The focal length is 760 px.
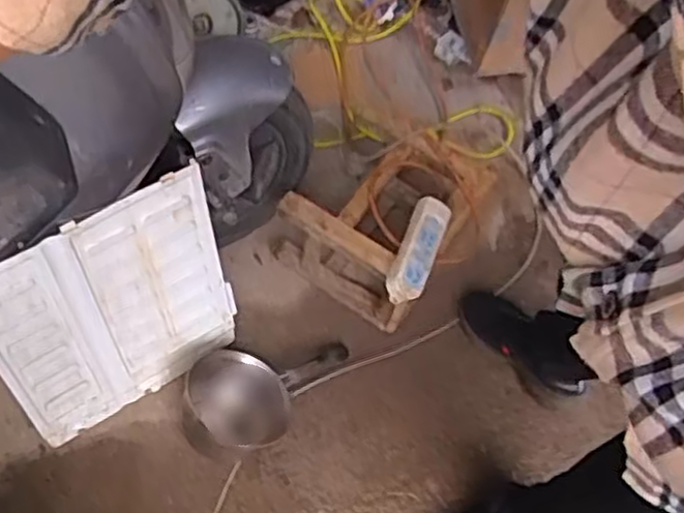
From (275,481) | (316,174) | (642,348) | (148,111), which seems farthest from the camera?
(316,174)

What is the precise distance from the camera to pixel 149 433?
46.47 inches

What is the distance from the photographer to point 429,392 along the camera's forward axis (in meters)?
1.285

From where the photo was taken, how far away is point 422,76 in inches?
61.50

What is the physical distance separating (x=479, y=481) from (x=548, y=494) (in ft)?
0.925

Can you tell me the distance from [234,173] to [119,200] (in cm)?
23.7

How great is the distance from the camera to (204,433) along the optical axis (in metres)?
1.135

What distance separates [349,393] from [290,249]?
271 mm

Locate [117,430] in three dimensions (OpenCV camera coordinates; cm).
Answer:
(-36.2, 28.0, 117.4)

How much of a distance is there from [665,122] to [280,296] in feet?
3.700

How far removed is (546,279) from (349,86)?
52.2 cm

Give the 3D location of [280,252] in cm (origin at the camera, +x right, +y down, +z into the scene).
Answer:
(-10.9, -0.5, 132.6)

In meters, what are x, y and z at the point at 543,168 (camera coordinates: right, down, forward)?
(0.085, -0.037, 0.334)

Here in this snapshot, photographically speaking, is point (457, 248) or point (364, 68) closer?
point (457, 248)

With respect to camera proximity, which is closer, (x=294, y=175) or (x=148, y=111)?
(x=148, y=111)

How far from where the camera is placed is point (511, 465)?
123.3 centimetres

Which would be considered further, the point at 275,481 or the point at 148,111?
the point at 275,481

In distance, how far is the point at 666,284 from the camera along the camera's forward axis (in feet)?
0.931

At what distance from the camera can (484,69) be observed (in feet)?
4.612

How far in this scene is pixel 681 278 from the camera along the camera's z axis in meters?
0.277

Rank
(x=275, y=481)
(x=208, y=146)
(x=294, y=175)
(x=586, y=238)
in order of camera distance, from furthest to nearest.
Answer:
(x=294, y=175), (x=275, y=481), (x=208, y=146), (x=586, y=238)

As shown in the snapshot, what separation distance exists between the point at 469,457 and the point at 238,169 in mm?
594

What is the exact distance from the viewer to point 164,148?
939mm
